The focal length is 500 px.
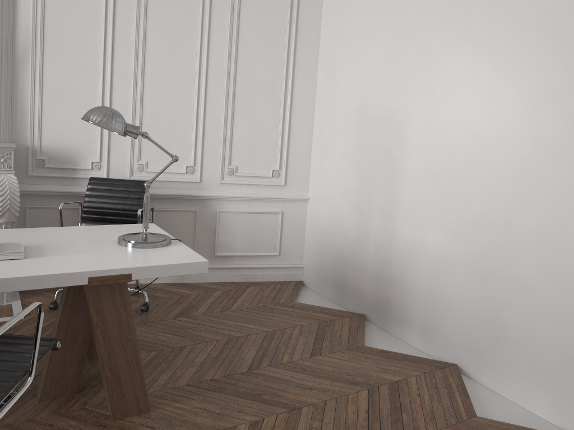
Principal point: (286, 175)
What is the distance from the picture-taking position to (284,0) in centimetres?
432

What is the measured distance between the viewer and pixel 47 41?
3848mm

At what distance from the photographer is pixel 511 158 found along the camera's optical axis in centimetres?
282

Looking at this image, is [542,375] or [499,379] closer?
[542,375]

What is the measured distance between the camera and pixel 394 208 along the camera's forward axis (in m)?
3.61

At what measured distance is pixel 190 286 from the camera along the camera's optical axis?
13.9ft

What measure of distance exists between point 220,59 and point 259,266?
1863 mm

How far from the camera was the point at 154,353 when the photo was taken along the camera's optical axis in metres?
2.98

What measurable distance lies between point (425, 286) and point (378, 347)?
0.53 metres

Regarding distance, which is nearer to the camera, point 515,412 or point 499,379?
point 515,412

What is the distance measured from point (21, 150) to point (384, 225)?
287cm

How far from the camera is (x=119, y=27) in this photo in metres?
3.98

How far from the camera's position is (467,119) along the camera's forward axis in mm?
3080

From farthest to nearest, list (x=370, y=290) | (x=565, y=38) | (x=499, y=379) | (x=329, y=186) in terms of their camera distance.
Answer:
(x=329, y=186), (x=370, y=290), (x=499, y=379), (x=565, y=38)

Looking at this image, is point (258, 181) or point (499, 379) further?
point (258, 181)

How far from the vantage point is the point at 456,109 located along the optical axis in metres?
3.15

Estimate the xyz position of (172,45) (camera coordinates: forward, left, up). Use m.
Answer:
(4.10, 0.95, 1.08)

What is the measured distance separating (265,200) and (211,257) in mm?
696

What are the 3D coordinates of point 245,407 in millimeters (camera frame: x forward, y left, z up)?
(2470, 208, -1163)

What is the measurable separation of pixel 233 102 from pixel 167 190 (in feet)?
3.07

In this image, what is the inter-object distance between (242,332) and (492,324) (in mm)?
1587

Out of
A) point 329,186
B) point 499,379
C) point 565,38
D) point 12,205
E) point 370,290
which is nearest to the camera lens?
point 565,38

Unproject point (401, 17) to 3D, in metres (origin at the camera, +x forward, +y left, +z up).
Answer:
(3.57, -0.83, 1.14)
